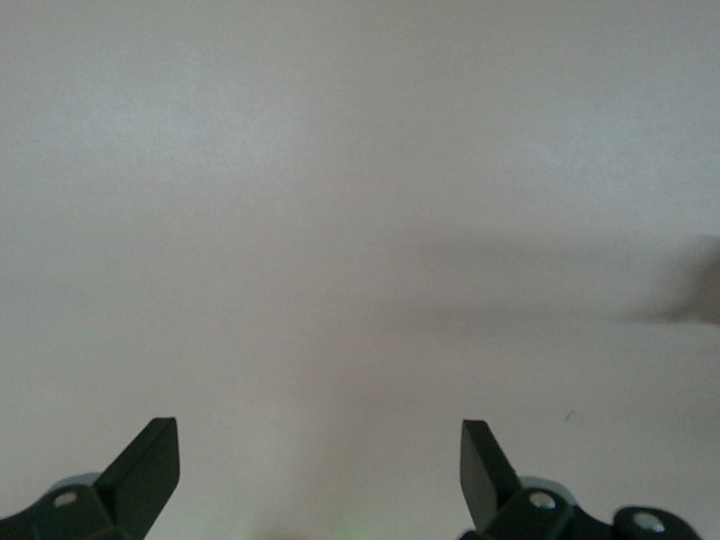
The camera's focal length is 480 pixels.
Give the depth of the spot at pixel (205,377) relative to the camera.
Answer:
25.9 inches
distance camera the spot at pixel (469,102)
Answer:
23.6 inches
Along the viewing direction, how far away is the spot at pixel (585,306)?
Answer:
25.8 inches
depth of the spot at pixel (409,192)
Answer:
24.3 inches
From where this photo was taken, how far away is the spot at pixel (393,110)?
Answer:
23.5 inches
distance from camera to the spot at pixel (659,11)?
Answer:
23.0 inches
